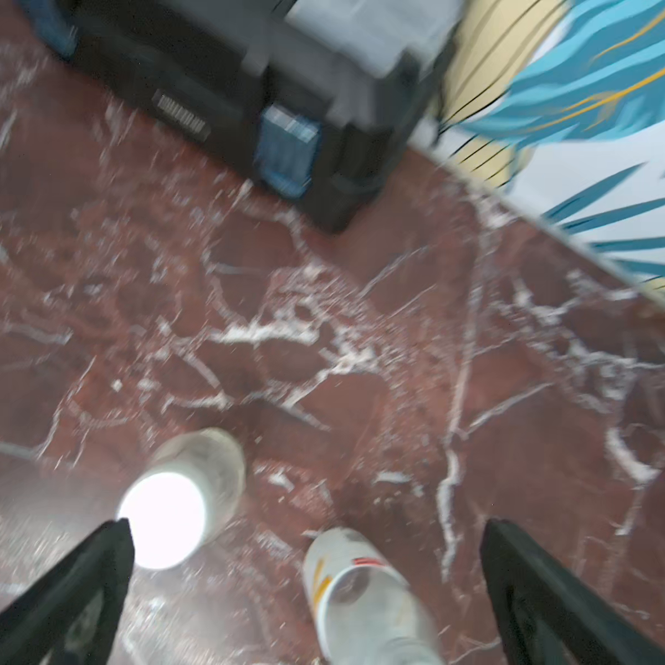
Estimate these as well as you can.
Query: how far from the small round white plastic cap at [164, 504] are the gripper tips right now
In centimeters, please. Just the number.
Result: 9.7
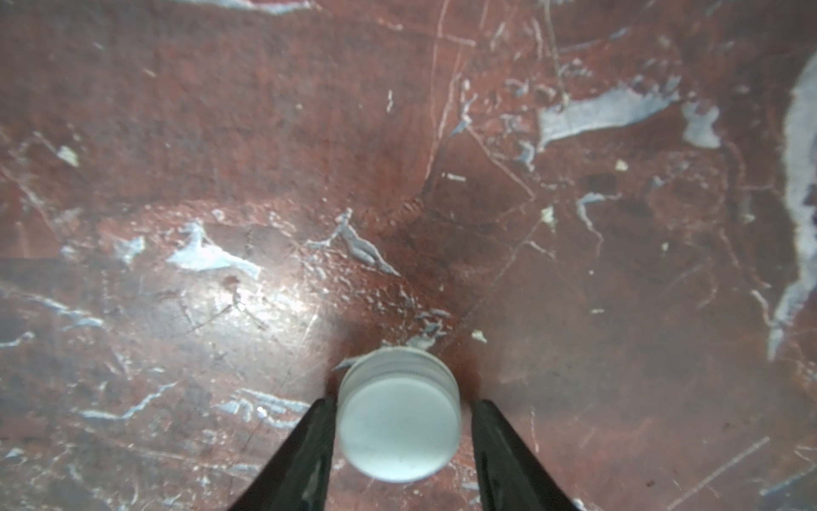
Query: how far from the small round white plastic cap are the gripper tips right now
In centimeters, please. Just the number.
Result: 1.4
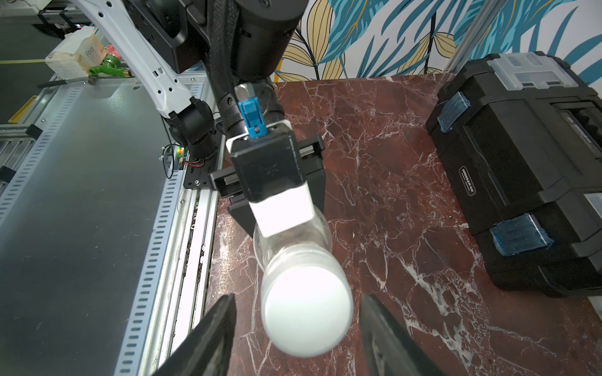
Query: how far from the white cap are the gripper tips right now
In centimeters, please. Just the number.
Result: 1.8
